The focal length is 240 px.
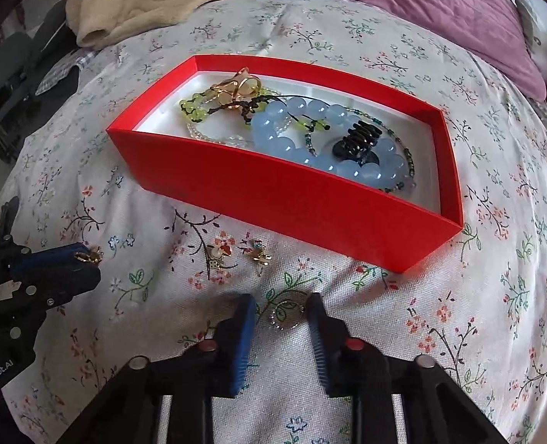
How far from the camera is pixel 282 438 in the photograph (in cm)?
8.0

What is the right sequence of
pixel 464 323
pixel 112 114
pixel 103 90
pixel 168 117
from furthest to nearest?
1. pixel 103 90
2. pixel 112 114
3. pixel 168 117
4. pixel 464 323

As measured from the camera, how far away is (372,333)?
0.10 meters

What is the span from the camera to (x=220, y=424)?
0.277 feet

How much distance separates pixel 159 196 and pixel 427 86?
0.989ft

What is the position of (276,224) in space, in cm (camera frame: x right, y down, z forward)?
(0.2, 0.1, 12.4)

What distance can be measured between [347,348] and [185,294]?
88 mm

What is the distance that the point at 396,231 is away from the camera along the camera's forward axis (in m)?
0.09

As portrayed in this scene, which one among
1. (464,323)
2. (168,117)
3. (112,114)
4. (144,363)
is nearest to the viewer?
(144,363)

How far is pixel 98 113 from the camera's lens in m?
0.20

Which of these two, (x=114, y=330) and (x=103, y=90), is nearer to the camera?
(x=114, y=330)

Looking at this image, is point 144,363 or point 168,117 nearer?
point 144,363

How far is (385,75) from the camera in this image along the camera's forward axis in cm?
20.9

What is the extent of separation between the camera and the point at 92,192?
5.77 inches

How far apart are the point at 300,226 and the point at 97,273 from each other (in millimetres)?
123

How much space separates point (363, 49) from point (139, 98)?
26.8 cm

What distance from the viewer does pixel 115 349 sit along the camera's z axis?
0.326ft

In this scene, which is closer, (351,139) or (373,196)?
(373,196)

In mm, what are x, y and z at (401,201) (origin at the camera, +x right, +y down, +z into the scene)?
(46, -8, 76)

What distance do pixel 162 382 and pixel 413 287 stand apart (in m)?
0.13

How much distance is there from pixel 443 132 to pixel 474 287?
0.10 m

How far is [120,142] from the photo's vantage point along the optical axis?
0.11 m

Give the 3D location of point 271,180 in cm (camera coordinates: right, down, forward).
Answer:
(-0.1, -1.7, 9.5)
